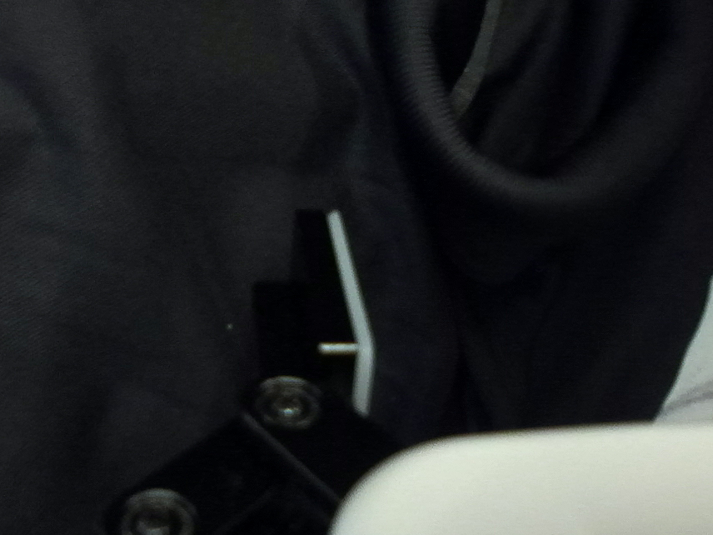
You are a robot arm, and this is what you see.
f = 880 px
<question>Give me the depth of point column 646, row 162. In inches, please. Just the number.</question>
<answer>8</answer>
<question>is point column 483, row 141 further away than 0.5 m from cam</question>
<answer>no</answer>
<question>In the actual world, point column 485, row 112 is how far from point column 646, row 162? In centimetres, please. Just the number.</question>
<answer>5</answer>
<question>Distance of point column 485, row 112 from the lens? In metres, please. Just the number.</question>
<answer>0.25</answer>
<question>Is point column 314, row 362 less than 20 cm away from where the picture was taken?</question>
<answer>yes</answer>
